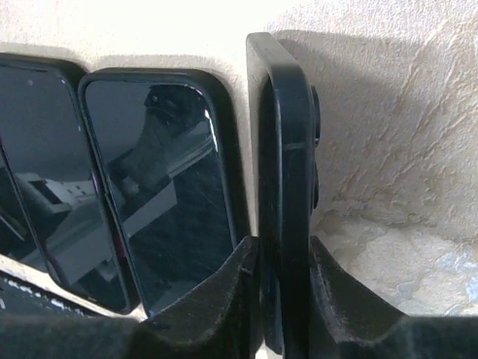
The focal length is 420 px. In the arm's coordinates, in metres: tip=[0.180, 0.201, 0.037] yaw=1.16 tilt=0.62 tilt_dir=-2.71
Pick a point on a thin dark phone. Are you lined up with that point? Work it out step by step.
Thin dark phone: pixel (158, 116)
Where the gripper would land, going straight down: (315, 207)
Offset right in the image ≈ -0.065 m
Offset up in the image ≈ 0.033 m
Image right, in the arm's axes = (cos(yaw), sin(yaw)) = (cos(1.16), sin(1.16)) = (0.399, 0.917)
Image up, in the arm's axes = (-sin(yaw), cos(yaw)) = (-0.917, 0.399)
Move = offset right × image right + offset up × image up = -0.065 × (0.399, 0.917) + 0.033 × (-0.917, 0.399) = (-0.056, -0.046) m
New position = tip + move = (0.180, 0.201) + (-0.056, -0.046) = (0.124, 0.155) m
Distance to move = √((-0.056)² + (-0.046)²) = 0.072 m
Lined up (within 0.02 m)? 0.072 ≥ 0.02, so no
